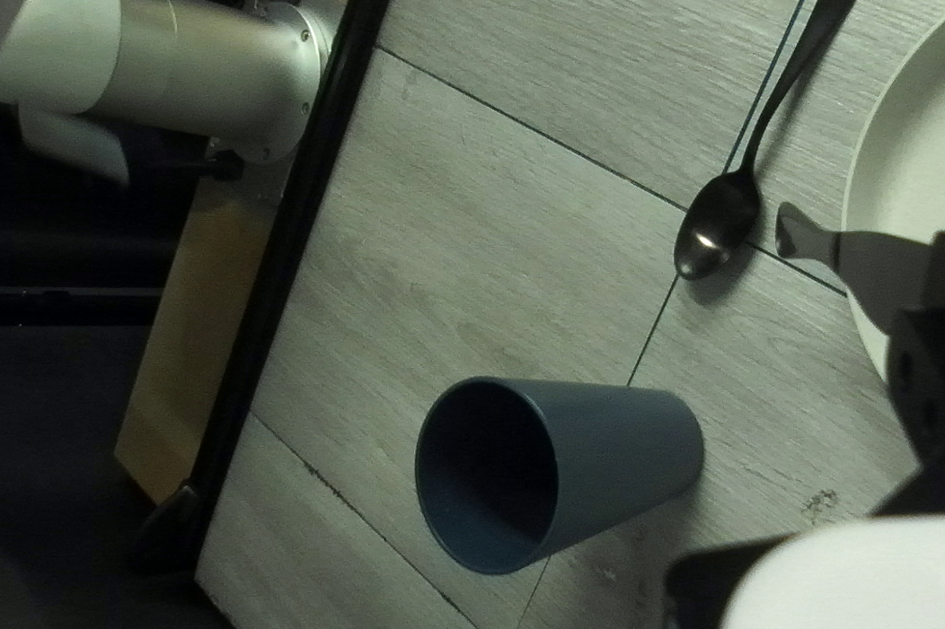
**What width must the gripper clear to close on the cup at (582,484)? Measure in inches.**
Around 3.2 in across.

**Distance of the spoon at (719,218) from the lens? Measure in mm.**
The spoon at (719,218) sits about 530 mm away.

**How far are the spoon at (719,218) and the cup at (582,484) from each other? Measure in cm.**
They're about 17.5 cm apart.

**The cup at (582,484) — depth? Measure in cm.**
Estimated at 43.7 cm.

